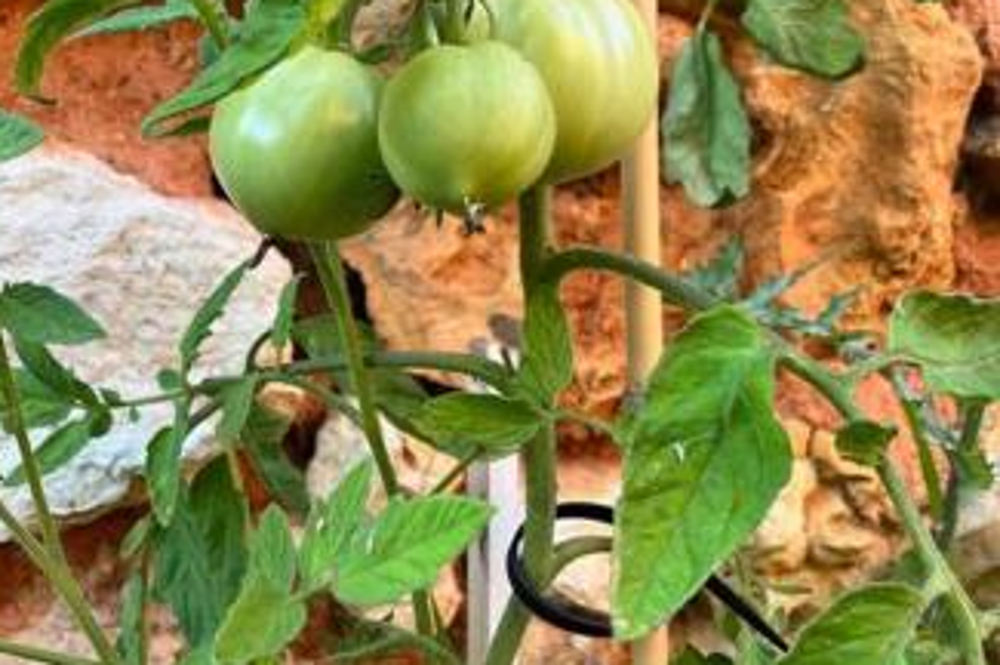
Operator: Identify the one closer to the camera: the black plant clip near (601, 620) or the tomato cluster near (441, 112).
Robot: the tomato cluster
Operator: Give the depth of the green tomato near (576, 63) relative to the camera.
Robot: about 61.9 cm
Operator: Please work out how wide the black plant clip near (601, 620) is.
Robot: about 4.2 cm
